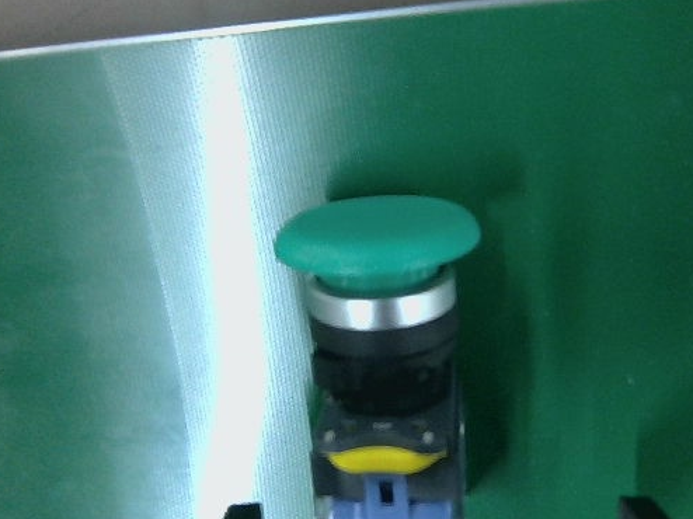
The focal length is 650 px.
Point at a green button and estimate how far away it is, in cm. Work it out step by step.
Position in the image: (380, 244)
Opposite edges: (277, 252), (478, 239)
Apparent size = sqrt((478 - 277)^2 + (252 - 239)^2) = 201 px
True size ≈ 3.8 cm
Depth = focal length * true size / apparent size = 650 * 3.8 / 201 = 12.3 cm
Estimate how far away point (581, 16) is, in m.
0.12
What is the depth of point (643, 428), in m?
0.15
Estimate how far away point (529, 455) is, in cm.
15.1
